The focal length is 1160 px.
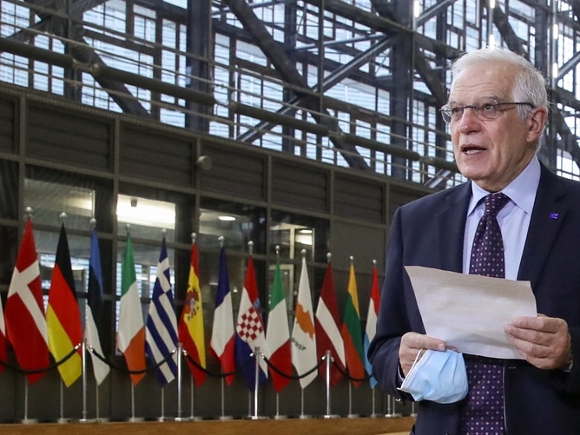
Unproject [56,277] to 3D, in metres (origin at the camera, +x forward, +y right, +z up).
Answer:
(10.10, -2.02, -0.52)

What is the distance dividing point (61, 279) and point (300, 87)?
491 centimetres

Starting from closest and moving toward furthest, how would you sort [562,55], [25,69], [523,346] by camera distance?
1. [523,346]
2. [25,69]
3. [562,55]

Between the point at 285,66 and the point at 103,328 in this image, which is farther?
the point at 285,66

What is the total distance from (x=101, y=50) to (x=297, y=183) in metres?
3.11

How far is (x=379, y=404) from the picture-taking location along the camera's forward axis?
14.3 m

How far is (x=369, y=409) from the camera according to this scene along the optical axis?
46.3ft

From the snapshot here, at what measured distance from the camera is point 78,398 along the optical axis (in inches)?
419

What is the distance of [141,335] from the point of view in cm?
1085

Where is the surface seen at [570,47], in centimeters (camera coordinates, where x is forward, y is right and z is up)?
(1904, 463, 281)

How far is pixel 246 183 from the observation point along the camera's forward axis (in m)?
12.9

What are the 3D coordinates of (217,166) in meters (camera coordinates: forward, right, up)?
(12.59, -0.79, 0.56)

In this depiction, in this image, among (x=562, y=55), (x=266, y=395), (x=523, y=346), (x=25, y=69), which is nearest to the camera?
(x=523, y=346)

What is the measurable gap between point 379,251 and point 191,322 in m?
4.17

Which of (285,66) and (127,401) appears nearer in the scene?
(127,401)

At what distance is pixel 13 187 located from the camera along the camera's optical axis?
33.9ft

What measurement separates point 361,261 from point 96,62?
4624mm

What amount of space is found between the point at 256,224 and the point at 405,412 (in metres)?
3.56

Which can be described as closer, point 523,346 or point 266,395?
point 523,346

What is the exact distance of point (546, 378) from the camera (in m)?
2.26

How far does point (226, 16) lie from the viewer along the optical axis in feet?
42.8

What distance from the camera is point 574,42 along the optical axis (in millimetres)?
19035

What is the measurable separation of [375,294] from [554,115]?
20.3ft
